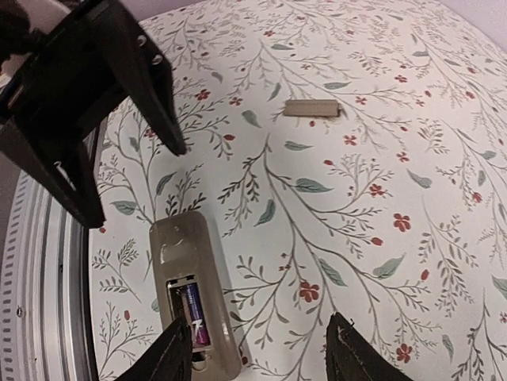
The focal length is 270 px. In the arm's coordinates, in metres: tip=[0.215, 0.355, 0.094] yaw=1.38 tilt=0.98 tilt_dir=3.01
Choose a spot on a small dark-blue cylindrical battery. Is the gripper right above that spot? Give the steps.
Small dark-blue cylindrical battery: at (191, 290)
Where the gripper would land: (270, 329)
Offset right in the image ≈ -0.053 m
Offset up in the image ≈ 0.027 m
Image right, in the arm's axes = (cos(yaw), sin(yaw)) = (cos(1.38), sin(1.38)) = (0.190, 0.982)
Image up, in the arm's axes = (-sin(yaw), cos(yaw)) = (-0.982, 0.190)
Move = offset right × image right + offset up × image up = -0.053 × (0.190, 0.982) + 0.027 × (-0.982, 0.190) = (-0.037, -0.047) m
New position = tip + move = (0.215, 0.355) + (-0.037, -0.047) = (0.178, 0.308) m
Distance to move = √((-0.037)² + (-0.047)²) = 0.060 m
Lined up (within 0.02 m)? 0.060 ≥ 0.02, so no
